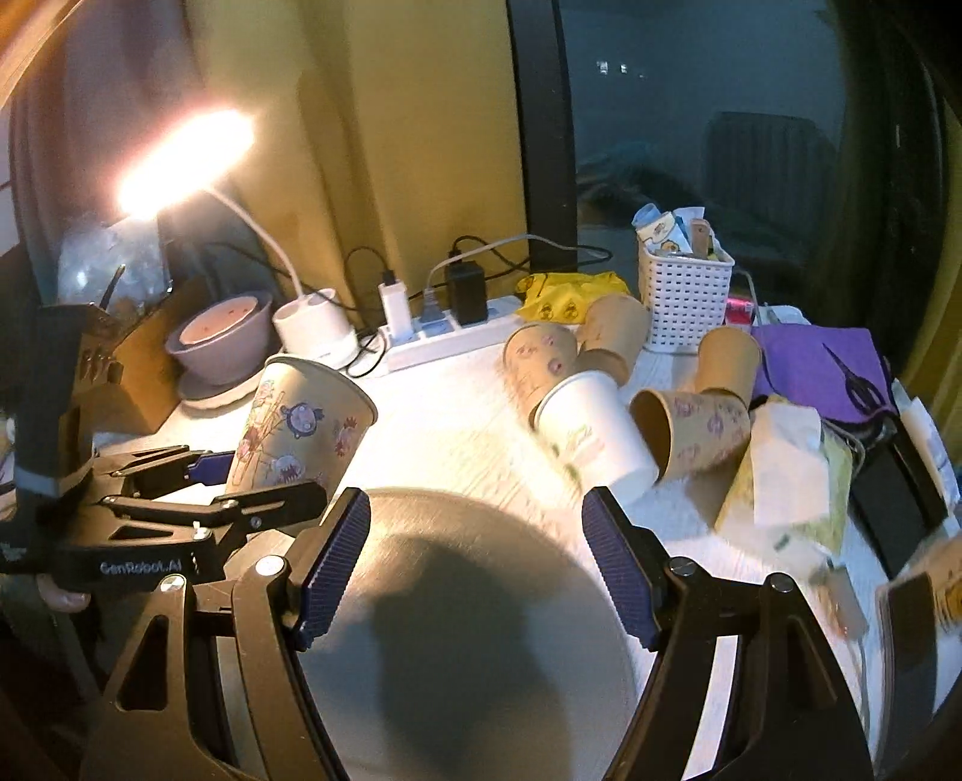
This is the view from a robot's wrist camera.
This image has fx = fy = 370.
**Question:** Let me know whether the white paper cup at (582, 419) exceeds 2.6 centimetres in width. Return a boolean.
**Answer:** True

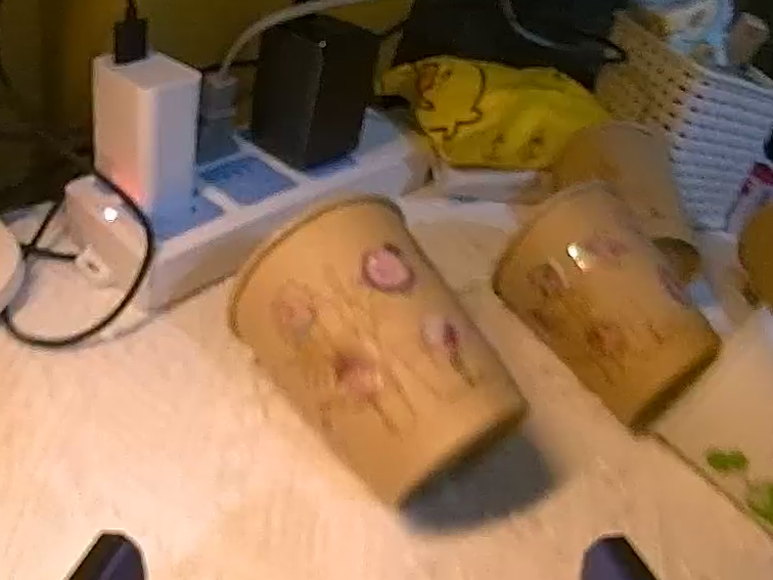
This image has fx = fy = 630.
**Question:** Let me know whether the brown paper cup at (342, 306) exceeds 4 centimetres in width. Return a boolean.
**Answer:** True

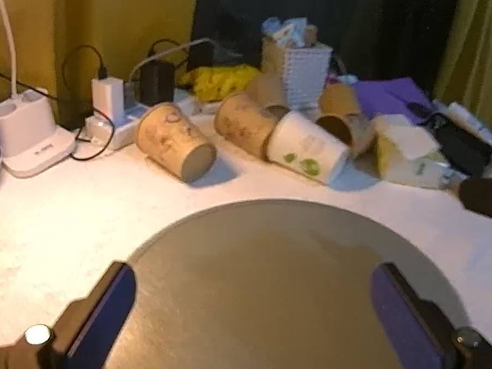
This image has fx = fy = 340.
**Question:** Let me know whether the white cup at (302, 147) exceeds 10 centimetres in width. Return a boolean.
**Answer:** False

